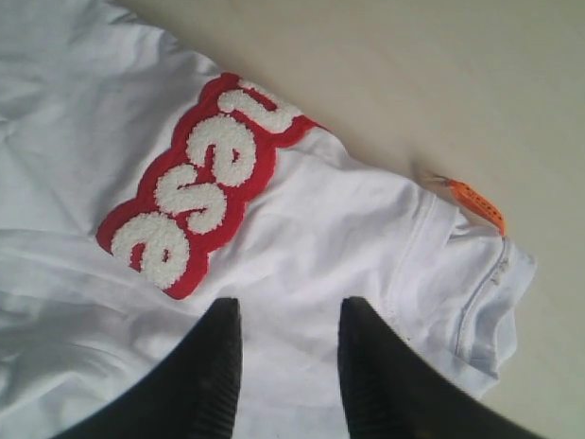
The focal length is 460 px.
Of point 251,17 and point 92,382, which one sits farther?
point 251,17

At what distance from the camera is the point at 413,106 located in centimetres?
35.0

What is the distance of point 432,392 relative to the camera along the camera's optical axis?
0.252ft

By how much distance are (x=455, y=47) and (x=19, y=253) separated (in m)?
0.339

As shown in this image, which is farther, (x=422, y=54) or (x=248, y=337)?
(x=422, y=54)

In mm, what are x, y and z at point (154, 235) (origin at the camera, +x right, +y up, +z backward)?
(-80, -9, -269)

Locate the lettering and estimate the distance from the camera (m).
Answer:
(200, 179), 0.276 m

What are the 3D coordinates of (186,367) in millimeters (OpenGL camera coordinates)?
(-19, -26, -84)

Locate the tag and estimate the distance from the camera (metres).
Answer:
[478, 206], 0.314 metres

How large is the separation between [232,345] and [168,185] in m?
0.191

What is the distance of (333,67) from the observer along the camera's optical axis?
0.347 meters

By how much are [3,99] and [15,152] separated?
34mm

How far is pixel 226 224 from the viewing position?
0.897ft

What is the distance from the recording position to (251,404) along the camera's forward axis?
0.279 meters

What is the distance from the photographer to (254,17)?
13.64 inches

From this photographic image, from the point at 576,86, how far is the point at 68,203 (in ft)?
1.258

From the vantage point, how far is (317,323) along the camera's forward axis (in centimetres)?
29.0

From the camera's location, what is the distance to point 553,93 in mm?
368
